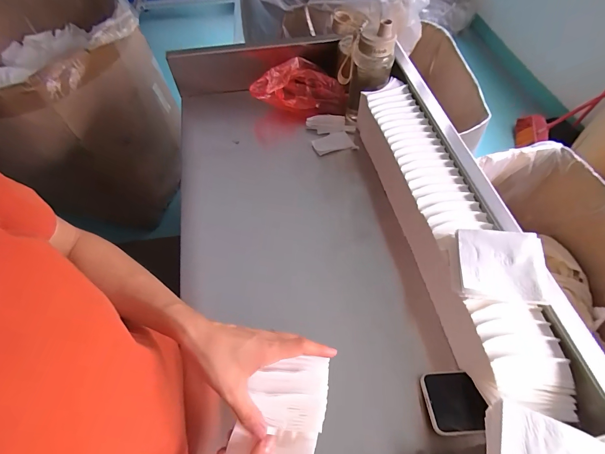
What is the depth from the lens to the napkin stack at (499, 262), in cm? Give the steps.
Edge pixels: (450, 270), (547, 270)
True size across the line of sight ≈ 12.7 cm
Size in pixels = 547 − 450 = 97 px
Focal length ≈ 300 px
Depth = focal length × true size / size in pixels = 300 × 12.7 / 97 = 39.3 cm
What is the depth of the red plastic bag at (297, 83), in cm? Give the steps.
Edge pixels: (263, 74), (345, 112)
True size across the line of sight ≈ 20.6 cm
Size in pixels = √((345 − 263)² + (112 − 74)²) = 90 px
Depth = focal length × true size / size in pixels = 300 × 20.6 / 90 = 68.7 cm
